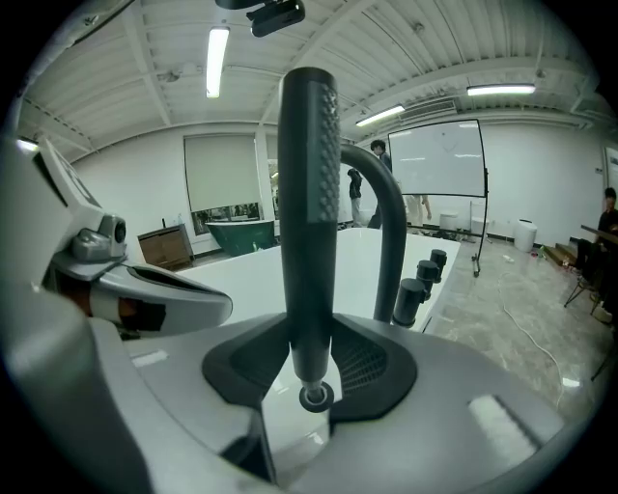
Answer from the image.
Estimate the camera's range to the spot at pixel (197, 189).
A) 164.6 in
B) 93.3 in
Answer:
B)
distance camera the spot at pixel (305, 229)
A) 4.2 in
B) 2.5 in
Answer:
B)
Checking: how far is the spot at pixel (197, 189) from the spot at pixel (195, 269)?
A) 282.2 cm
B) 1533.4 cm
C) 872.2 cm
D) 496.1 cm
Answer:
A)
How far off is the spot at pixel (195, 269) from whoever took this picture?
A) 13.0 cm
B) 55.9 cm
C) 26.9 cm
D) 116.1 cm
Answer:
B)
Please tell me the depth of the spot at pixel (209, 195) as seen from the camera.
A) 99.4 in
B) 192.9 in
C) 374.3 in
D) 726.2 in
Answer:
A)
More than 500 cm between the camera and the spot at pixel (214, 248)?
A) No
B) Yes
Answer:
A)
